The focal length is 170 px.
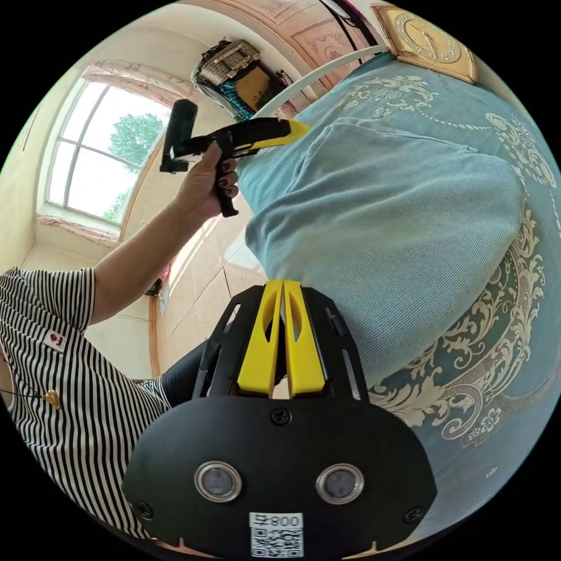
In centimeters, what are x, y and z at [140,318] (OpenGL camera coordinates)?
(-300.5, -78.7, -285.2)

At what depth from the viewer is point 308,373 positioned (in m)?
0.06

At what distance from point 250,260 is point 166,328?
2319mm

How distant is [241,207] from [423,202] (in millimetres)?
1843

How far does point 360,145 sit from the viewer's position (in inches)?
9.23

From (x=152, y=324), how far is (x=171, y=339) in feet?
3.96

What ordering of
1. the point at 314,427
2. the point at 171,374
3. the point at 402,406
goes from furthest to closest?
the point at 171,374
the point at 402,406
the point at 314,427

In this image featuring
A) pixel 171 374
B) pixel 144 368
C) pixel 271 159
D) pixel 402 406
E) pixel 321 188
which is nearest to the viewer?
pixel 402 406

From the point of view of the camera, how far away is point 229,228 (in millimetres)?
1851

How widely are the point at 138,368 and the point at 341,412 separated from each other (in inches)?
154.02

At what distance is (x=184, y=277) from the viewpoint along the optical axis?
2.40m

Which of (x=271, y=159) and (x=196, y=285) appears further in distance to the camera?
(x=196, y=285)

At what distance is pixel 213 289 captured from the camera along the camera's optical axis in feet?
5.79

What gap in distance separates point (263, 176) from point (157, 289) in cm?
387.0

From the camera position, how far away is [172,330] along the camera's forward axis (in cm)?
237.2

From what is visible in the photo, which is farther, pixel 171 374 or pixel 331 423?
pixel 171 374

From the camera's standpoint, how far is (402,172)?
0.19 metres

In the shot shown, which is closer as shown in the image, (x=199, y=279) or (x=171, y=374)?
(x=171, y=374)

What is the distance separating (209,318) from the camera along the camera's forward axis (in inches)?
66.31

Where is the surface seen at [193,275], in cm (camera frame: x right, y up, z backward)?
(-122.3, 8.0, -219.9)

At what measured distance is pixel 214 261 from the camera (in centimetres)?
188.6

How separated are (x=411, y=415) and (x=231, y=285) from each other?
156.9 centimetres

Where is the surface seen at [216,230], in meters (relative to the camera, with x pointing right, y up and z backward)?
(-0.831, 0.656, -2.058)
